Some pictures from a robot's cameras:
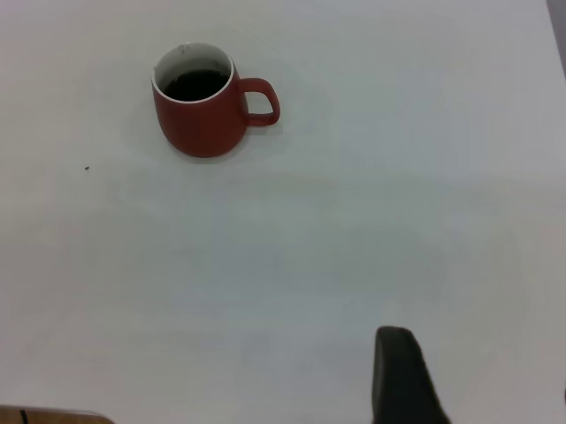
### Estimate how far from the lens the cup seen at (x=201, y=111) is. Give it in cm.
about 51.4 centimeters

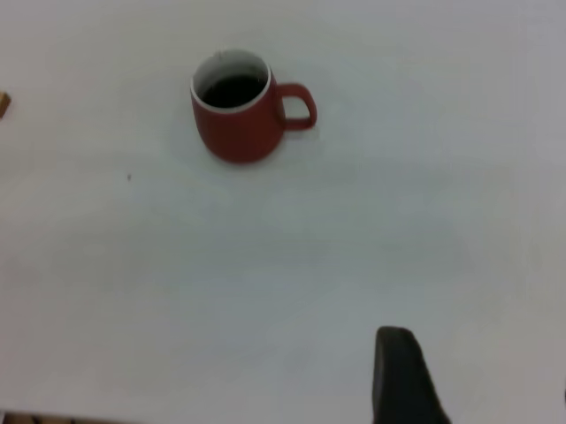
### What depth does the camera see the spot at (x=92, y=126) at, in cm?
about 62.0 centimeters

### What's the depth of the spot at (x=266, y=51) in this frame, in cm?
about 65.8 centimeters

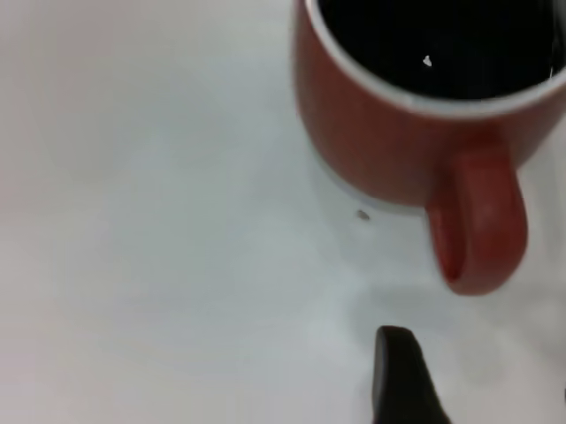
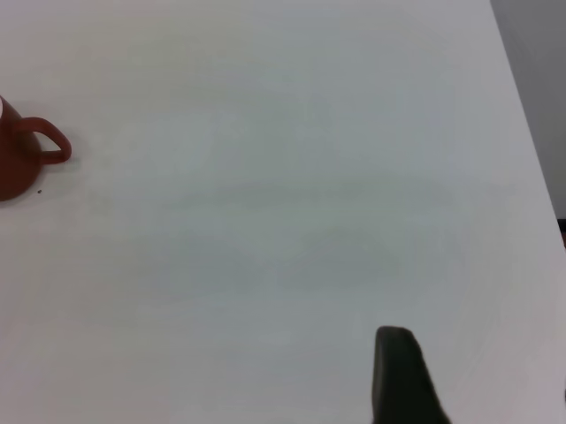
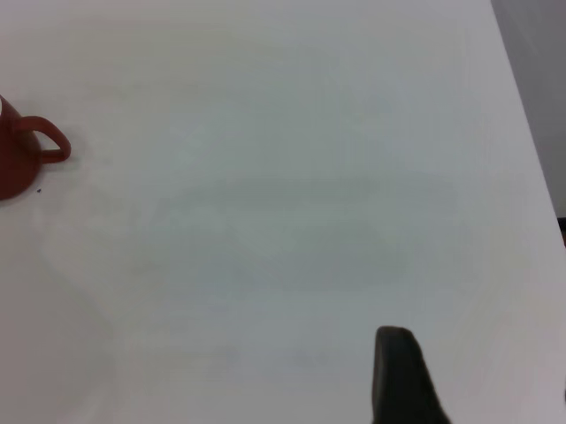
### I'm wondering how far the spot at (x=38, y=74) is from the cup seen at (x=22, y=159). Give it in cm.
about 15.9 centimeters

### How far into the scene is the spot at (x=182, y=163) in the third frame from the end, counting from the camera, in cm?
about 25.7 centimeters

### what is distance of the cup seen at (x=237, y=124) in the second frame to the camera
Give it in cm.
about 52.7 centimeters

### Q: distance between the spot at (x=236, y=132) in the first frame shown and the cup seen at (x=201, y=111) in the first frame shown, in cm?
about 6.4 centimeters

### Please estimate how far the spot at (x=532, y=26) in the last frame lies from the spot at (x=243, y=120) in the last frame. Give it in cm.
about 49.0 centimeters

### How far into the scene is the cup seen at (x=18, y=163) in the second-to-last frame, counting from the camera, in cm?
about 52.2 centimeters

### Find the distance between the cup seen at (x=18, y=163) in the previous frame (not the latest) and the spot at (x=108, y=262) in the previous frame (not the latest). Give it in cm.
about 12.9 centimeters

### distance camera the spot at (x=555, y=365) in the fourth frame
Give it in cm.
about 47.5 centimeters

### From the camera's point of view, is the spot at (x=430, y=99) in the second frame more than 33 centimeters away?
yes

